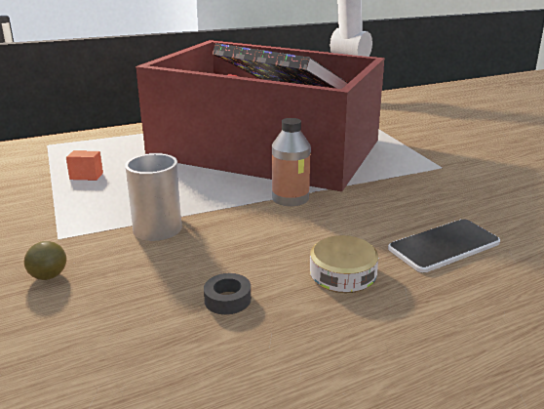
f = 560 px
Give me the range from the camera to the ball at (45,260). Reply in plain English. Somewhere near 69.1 centimetres.
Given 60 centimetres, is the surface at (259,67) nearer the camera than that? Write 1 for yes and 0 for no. 0
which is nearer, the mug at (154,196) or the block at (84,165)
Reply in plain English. The mug, by the look of it.
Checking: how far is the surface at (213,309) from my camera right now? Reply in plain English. Approximately 65.3 centimetres.
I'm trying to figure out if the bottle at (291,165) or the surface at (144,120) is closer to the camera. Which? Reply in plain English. The bottle at (291,165) is nearer the lens.
